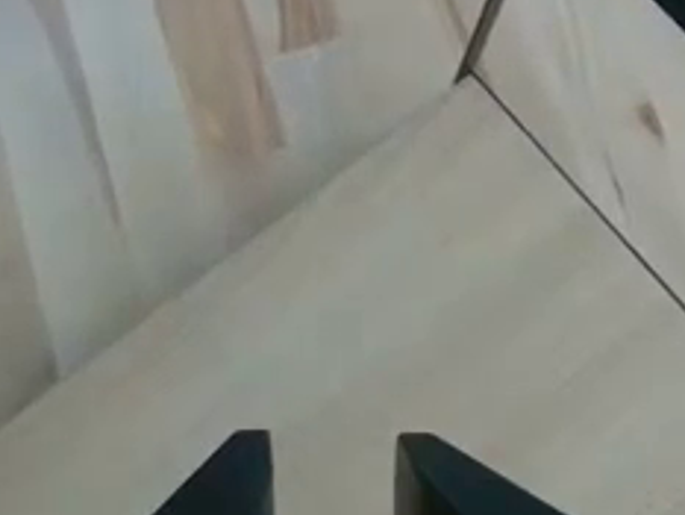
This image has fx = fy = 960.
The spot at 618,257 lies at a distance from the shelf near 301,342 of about 13.9 cm.
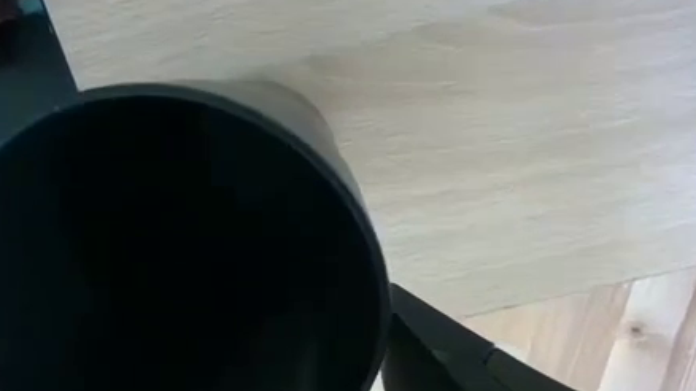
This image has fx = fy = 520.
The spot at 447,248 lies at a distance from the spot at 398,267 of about 2.2 cm.
